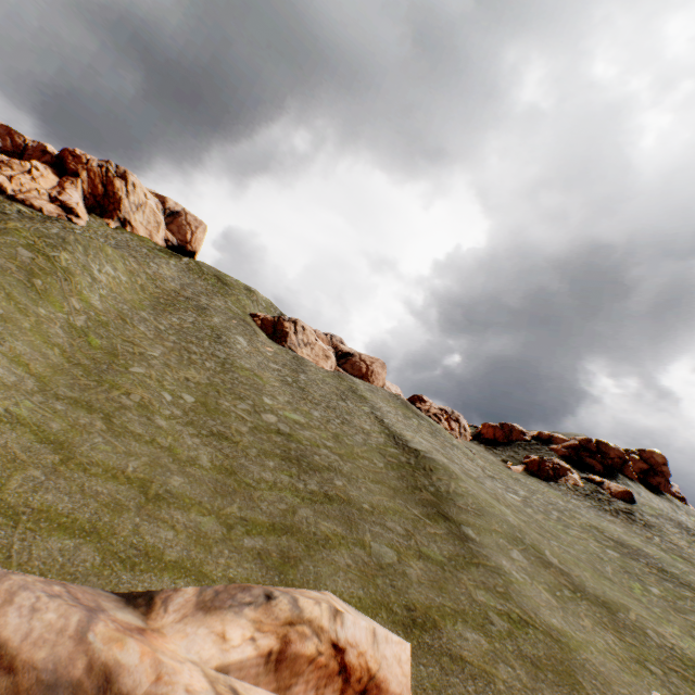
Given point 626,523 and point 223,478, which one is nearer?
point 223,478

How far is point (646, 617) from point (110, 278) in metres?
43.9

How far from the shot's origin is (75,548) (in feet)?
29.7

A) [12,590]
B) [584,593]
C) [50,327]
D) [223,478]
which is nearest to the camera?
[12,590]

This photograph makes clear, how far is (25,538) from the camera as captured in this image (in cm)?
866

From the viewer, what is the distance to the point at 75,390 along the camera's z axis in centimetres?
1605

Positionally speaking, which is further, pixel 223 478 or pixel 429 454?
pixel 429 454

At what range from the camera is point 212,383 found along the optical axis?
85.8 feet

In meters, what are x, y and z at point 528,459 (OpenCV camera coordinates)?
(26.42, 16.42, 50.78)

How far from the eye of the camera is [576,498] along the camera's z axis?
41.6 metres

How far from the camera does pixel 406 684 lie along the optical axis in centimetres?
804

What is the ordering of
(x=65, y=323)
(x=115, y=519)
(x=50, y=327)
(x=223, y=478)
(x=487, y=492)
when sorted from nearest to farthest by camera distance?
1. (x=115, y=519)
2. (x=223, y=478)
3. (x=50, y=327)
4. (x=65, y=323)
5. (x=487, y=492)

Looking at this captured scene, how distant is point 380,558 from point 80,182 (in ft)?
230

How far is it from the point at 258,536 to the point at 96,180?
6801 cm

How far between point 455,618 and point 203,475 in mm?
11283

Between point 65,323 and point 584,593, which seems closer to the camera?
point 584,593

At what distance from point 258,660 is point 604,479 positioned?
177ft

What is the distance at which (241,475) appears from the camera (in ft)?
55.1

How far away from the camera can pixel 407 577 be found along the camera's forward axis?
13.5 metres

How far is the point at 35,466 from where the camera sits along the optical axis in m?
10.9

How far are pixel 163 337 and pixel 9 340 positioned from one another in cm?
1422

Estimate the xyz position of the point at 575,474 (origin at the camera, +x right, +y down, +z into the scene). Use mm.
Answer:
(31036, 17259, 47406)

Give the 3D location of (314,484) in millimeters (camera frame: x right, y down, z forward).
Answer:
(-1751, 7264, 18375)
